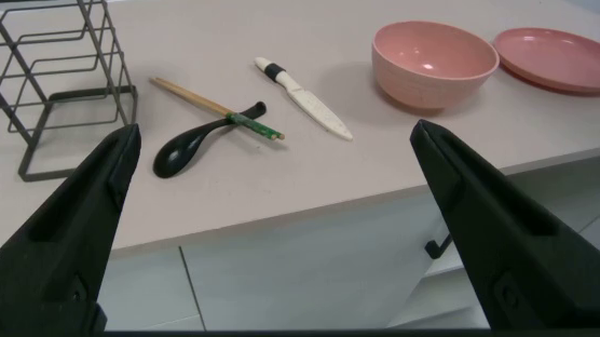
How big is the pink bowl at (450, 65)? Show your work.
Actual size ≈ 14.3 cm
Edge pixels: (373, 65), (498, 65)
Size in pixels = 498 − 373 = 125 px
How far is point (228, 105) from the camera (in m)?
0.469
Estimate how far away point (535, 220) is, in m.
0.081
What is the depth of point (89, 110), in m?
0.461
